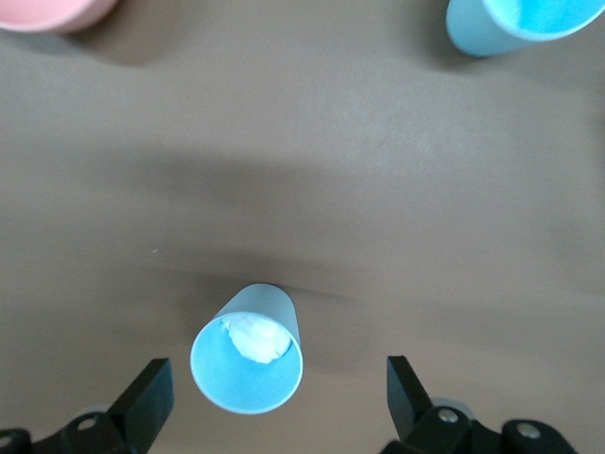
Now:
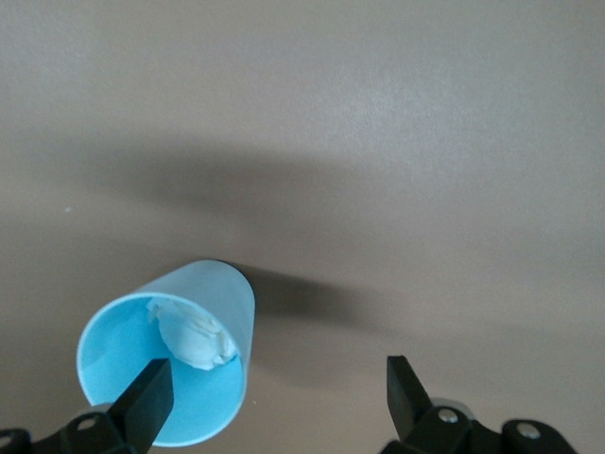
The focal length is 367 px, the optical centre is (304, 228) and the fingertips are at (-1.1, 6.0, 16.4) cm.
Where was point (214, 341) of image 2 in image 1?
[271, 341]
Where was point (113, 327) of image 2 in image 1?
[206, 339]
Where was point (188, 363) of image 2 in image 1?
[252, 359]
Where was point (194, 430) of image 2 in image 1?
[259, 403]
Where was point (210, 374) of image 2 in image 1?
[268, 366]
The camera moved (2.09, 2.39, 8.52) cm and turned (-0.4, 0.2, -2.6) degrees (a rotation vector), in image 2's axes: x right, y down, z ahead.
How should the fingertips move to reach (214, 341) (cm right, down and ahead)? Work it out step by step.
Match in image 1: (271, 341)
Lens distortion: small
With the camera's turn undone = (271, 341) rotated by (0.4, -0.2, 2.6) degrees = (265, 337)
Shift in x = 265 − 214 = 51 px
Pixels from centre = 265 − 304 = -39 px
Depth = (focal length × move right − pixels from centre × move ahead) ÷ shift = (367 × 2.09 − (-39) × 8.52) ÷ 51 = (767.03 − (-332.28)) ÷ 51 = 1099.31 ÷ 51 = 21.6 cm
Right of the camera = (x − centre x) × depth ÷ focal length = (214 − 304) × 21.6 ÷ 367 = -5.3 cm
Down from the camera = (y − centre y) × depth ÷ focal length = (341 − 228) × 21.6 ÷ 367 = 6.7 cm
From the fingertips = (right, down, depth) − fingertips = (-5.3, 6.7, 21.6) − (-1.1, 6.0, 16.4) = (-4.2, 0.7, 5.2) cm
Is that point where the fingertips would close? no
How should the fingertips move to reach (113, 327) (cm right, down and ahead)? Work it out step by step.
Match in image 1: (206, 339)
Lens distortion: small
With the camera's turn undone = (206, 339) rotated by (0.4, -0.2, 2.6) degrees = (200, 332)
Shift in x = 200 − 113 = 87 px
Pixels from centre = 200 − 304 = -104 px
Depth = (focal length × move right − pixels from centre × move ahead) ÷ shift = (367 × 2.09 − (-104) × 8.52) ÷ 87 = (767.03 − (-886.08)) ÷ 87 = 1653.11 ÷ 87 = 19.0 cm
Right of the camera = (x − centre x) × depth ÷ focal length = (113 − 304) × 19.0 ÷ 367 = -9.9 cm
Down from the camera = (y − centre y) × depth ÷ focal length = (327 − 228) × 19.0 ÷ 367 = 5.1 cm
From the fingertips = (right, down, depth) − fingertips = (-9.9, 5.1, 19.0) − (-1.1, 6.0, 16.4) = (-8.8, -0.9, 2.6) cm
Is that point where the fingertips would close? no
